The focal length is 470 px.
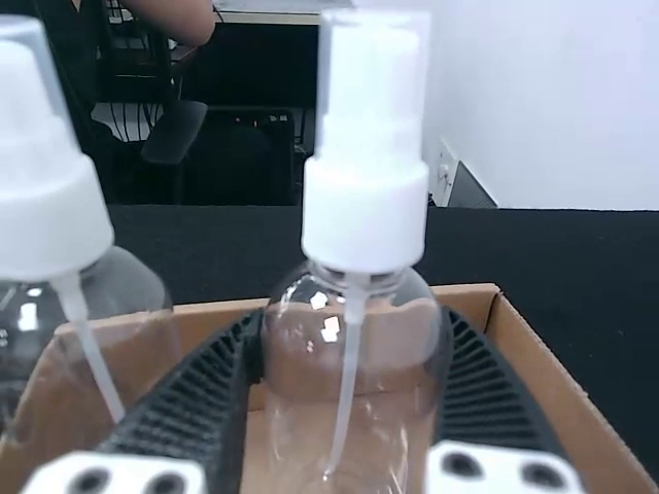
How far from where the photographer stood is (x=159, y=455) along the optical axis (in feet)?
0.262

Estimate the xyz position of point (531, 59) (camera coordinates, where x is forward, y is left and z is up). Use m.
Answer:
(0.978, -0.434, 0.381)

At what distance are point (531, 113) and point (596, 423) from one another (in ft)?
3.172

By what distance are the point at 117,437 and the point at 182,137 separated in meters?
0.702

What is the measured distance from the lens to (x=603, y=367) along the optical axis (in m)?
0.210

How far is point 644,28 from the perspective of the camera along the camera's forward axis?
26.27 inches

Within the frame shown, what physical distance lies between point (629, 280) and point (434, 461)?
23.2 centimetres

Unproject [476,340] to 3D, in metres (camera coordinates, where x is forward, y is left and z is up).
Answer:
(0.107, -0.035, -0.022)

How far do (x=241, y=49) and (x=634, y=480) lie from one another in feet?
5.019

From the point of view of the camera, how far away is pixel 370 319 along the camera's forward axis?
10.1 centimetres

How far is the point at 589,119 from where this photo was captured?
0.806 m

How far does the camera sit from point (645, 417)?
0.190m

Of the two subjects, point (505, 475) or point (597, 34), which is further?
point (597, 34)

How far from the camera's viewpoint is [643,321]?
229 mm

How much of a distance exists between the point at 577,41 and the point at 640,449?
2.772ft

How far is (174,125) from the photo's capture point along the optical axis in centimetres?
76.4

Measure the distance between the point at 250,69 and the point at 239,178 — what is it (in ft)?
2.044

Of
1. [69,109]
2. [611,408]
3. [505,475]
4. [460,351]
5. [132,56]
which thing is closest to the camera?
[505,475]

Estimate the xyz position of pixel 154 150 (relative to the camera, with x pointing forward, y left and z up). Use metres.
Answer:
(0.695, 0.249, 0.135)

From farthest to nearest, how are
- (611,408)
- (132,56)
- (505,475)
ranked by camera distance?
(132,56) → (611,408) → (505,475)

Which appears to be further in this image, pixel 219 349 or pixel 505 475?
pixel 219 349

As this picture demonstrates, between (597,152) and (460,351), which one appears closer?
(460,351)

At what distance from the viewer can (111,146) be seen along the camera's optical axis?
71.6cm
